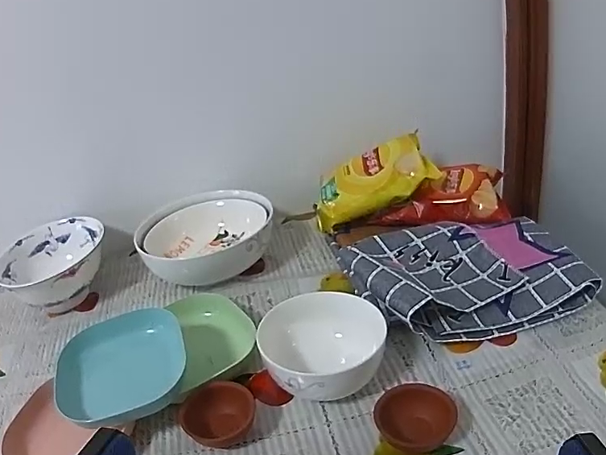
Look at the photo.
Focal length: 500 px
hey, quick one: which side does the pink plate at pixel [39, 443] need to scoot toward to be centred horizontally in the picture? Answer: right
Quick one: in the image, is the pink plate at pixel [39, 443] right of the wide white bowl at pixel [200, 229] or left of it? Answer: left
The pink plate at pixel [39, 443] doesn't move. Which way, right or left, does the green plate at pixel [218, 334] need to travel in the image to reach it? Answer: left
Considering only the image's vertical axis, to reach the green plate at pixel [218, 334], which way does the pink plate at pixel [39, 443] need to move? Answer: up
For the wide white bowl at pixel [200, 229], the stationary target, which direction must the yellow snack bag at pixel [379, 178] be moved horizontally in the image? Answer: left
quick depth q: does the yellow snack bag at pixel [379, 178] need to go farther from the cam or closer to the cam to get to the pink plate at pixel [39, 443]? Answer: closer
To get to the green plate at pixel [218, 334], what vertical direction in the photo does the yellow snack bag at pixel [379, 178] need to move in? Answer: down
